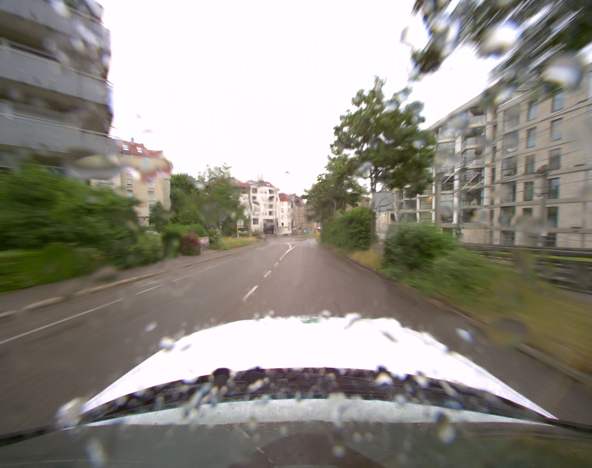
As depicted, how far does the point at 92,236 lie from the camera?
864 cm

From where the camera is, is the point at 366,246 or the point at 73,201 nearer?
the point at 73,201

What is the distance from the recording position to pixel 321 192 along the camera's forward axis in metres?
21.2

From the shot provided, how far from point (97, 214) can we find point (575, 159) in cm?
3663

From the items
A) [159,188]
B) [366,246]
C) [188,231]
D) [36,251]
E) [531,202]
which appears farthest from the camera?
[159,188]

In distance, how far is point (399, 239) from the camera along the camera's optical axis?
6.88 m

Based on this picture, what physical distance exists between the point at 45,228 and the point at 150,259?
188 inches

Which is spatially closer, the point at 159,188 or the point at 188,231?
the point at 188,231

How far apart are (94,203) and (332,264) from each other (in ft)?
35.5

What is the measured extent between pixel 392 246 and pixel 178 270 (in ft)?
32.5

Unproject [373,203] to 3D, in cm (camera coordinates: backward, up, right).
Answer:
(-977, 128, 323)

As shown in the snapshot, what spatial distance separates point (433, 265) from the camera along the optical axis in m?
5.61

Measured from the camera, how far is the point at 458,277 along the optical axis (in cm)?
473

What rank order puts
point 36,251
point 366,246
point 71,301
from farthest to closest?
point 366,246 > point 36,251 > point 71,301

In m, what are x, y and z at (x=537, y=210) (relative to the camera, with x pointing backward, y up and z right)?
(-23.76, 2.32, 25.45)

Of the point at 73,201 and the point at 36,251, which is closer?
the point at 36,251

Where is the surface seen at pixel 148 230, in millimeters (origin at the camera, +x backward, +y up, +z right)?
(-11816, 110, -8087)

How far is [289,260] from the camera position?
538 inches

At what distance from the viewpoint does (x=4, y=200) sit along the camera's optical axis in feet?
25.4

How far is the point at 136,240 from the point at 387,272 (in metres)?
11.7

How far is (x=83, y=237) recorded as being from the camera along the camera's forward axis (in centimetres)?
881

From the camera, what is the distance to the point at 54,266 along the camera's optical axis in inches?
286

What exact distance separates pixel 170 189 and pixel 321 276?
74.8 meters
